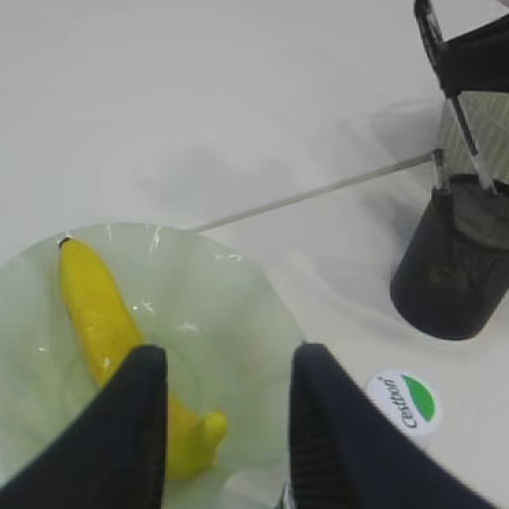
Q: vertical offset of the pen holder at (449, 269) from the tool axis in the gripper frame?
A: Down 0.138 m
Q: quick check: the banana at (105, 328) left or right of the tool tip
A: Left
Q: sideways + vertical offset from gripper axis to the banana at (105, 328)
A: Left 0.078 m, down 0.153 m
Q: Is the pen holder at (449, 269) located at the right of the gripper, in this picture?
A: Yep
